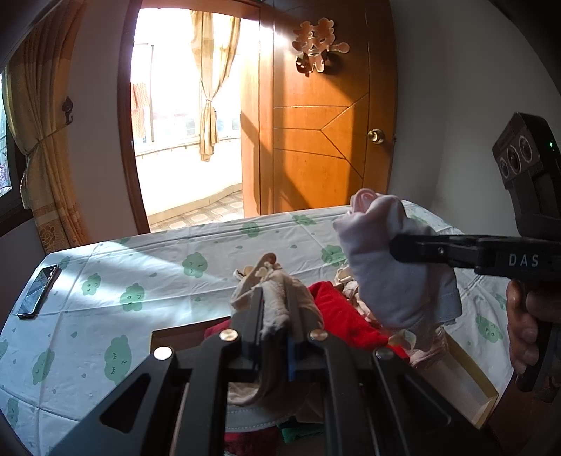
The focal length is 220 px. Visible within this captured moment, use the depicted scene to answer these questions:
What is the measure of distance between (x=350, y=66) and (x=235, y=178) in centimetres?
253.3

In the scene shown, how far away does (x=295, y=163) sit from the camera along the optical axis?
1.09 meters

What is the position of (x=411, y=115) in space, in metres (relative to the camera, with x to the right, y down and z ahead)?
(0.575, -0.517, 0.646)

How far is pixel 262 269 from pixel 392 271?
90 millimetres

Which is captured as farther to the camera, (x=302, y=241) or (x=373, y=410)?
(x=302, y=241)

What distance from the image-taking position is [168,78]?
1.74 metres

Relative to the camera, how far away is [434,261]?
0.11 metres

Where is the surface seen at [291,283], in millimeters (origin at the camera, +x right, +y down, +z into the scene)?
(10, 25, 123)

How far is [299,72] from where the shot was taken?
0.82 m

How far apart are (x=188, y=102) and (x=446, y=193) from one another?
8.868ft

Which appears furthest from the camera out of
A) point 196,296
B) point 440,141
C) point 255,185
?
point 255,185

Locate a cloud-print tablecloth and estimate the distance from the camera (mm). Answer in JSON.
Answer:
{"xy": [140, 281], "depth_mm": 297}

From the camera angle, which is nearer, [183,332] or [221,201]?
[183,332]

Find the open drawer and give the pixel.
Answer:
(470, 379)

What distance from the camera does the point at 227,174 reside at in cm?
289.1

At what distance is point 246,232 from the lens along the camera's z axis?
0.45m

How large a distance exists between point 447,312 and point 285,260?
0.27 metres

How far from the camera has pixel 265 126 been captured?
112.6cm

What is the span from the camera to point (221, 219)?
95.92 inches
